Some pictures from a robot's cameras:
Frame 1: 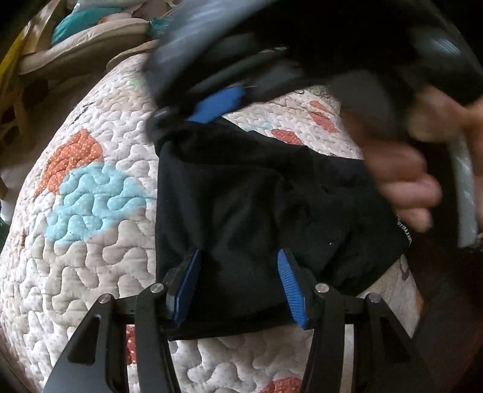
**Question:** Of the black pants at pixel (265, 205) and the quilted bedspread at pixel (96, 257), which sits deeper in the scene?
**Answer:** The black pants.

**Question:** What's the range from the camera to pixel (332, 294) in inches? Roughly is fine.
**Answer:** 3 inches.

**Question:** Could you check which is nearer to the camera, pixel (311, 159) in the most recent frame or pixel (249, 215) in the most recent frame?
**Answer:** Pixel (249, 215) in the most recent frame.

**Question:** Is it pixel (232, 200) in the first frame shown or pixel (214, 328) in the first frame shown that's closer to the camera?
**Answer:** Pixel (214, 328) in the first frame shown.

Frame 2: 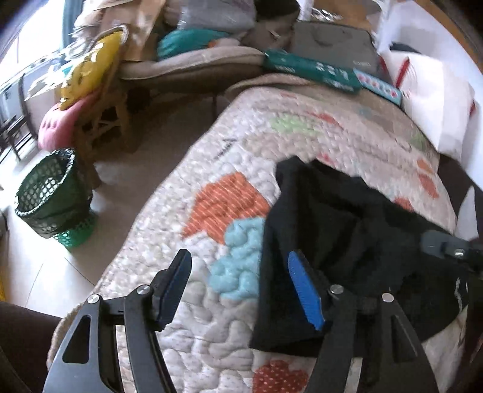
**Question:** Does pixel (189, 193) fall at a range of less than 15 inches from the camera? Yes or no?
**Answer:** Yes.

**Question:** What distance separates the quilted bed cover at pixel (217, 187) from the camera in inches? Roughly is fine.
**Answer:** 8 inches.

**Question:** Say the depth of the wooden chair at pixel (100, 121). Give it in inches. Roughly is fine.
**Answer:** 21 inches.

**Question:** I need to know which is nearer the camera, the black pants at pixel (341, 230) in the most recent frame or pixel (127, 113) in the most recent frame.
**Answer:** The black pants at pixel (341, 230) in the most recent frame.

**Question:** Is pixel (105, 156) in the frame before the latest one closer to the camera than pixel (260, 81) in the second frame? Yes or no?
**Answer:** Yes.

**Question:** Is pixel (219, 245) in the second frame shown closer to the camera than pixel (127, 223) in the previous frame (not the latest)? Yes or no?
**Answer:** No.

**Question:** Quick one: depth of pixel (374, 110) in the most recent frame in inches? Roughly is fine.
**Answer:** 18 inches.

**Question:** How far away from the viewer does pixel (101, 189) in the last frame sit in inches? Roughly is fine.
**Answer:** 23 inches.

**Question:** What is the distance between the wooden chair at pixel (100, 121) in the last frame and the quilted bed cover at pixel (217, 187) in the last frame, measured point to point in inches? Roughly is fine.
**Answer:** 27 inches.

